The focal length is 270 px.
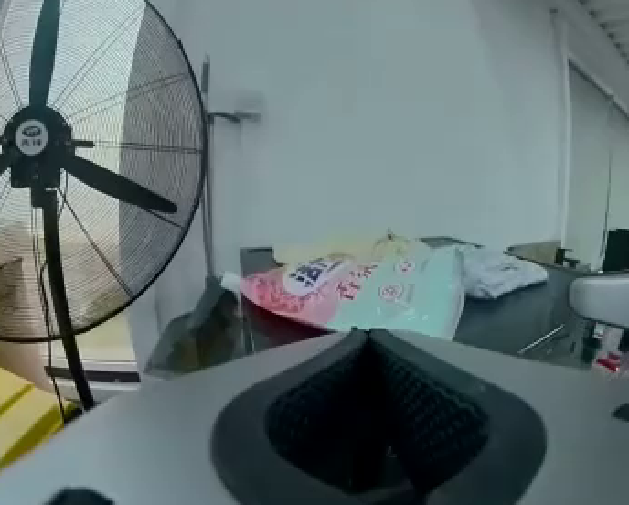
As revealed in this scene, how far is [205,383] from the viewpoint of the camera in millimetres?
80

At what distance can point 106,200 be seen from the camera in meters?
0.692

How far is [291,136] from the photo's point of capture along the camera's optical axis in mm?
810

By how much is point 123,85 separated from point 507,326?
87.1 centimetres

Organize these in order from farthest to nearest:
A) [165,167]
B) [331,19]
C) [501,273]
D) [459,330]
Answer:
[331,19]
[165,167]
[501,273]
[459,330]

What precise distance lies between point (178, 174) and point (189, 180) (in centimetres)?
2.9

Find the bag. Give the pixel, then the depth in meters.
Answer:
(351, 280), 0.279 meters

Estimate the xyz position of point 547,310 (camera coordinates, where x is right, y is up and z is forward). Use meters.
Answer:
(0.301, -0.090, 0.291)

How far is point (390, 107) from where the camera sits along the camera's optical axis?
87.8 cm

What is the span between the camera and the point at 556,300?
31.0 cm

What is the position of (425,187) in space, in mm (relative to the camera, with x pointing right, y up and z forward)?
(433, 249, 1002)

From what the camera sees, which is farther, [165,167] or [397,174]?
[397,174]

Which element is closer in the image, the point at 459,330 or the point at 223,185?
the point at 459,330

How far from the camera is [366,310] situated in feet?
0.809

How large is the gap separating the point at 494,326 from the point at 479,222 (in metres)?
1.063

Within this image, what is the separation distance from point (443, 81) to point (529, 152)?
0.740 metres

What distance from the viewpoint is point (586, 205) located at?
176.3 cm

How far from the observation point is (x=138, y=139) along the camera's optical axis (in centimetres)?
57.5
